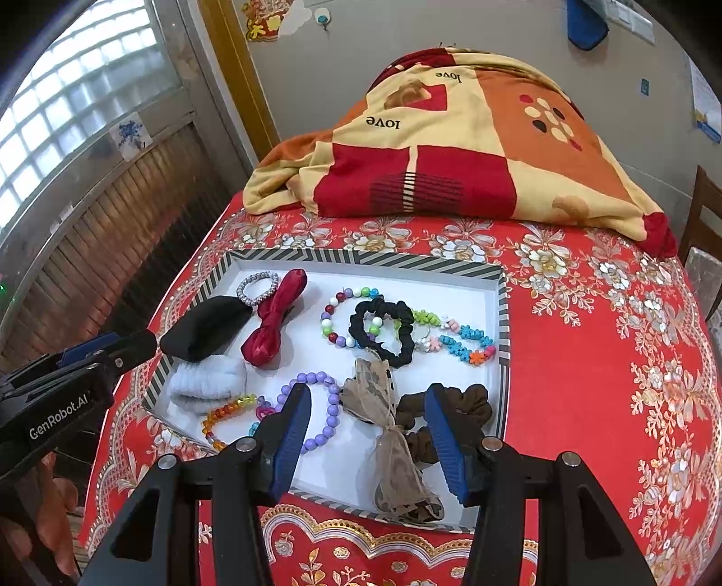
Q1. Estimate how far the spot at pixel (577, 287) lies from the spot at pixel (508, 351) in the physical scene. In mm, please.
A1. My estimate is 161 millimetres.

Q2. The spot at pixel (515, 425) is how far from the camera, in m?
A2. I'd say 0.191 metres.

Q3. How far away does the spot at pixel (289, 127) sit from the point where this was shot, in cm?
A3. Its depth is about 63.9 centimetres.

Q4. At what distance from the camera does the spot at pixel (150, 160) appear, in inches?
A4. Roughly 14.1 inches from the viewpoint.

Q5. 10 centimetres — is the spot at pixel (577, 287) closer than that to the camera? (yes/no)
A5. No.

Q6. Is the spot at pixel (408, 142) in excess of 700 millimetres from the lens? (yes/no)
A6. No.

